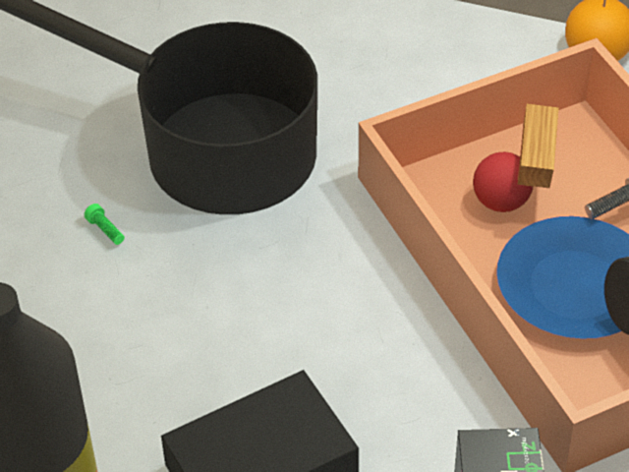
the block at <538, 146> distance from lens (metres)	1.51
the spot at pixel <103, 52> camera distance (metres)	1.59
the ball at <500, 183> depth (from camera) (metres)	1.52
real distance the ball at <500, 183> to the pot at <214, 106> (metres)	0.32
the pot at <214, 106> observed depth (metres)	1.66
